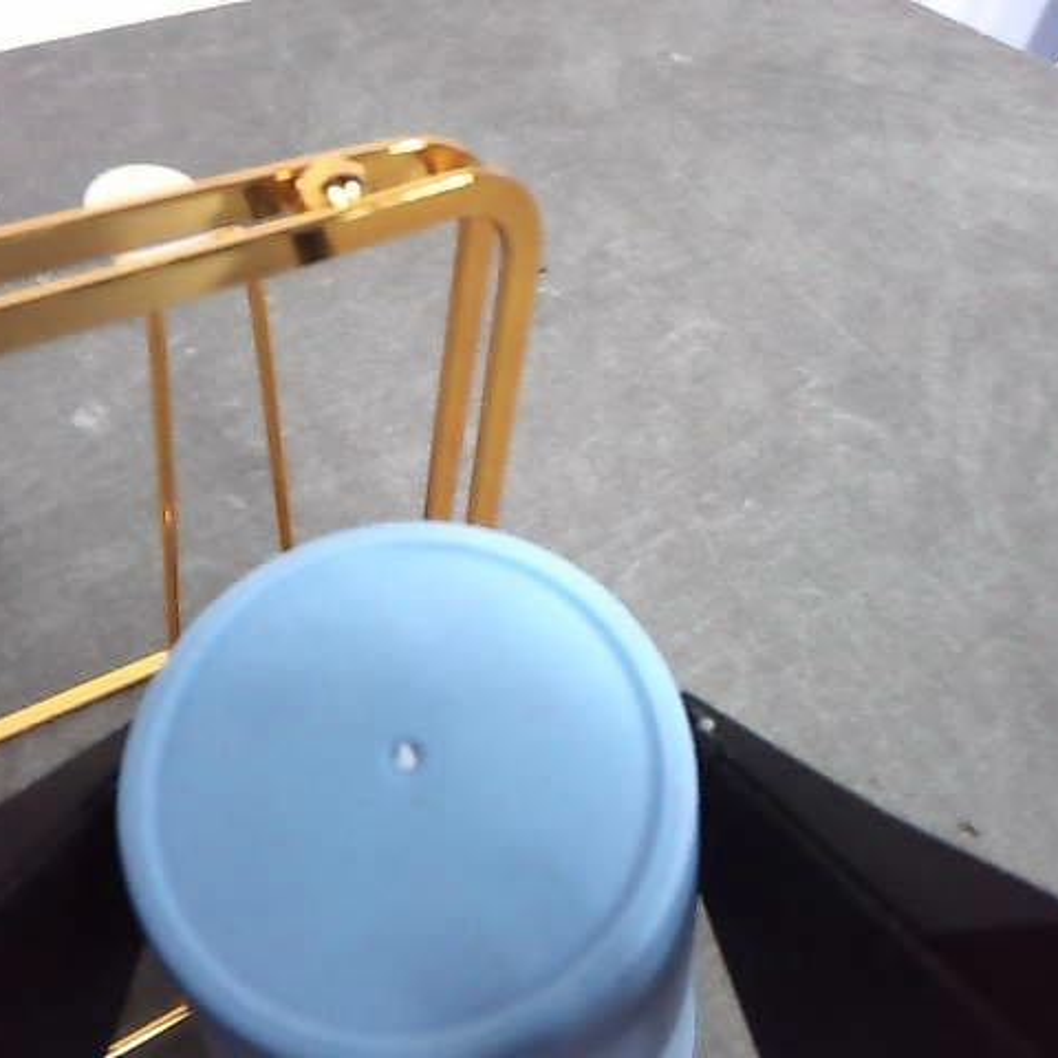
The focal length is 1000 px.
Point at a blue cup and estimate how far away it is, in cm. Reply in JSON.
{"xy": [413, 787], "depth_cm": 9.3}
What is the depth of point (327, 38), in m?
0.540
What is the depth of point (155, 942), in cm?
8.8
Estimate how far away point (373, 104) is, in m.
0.495
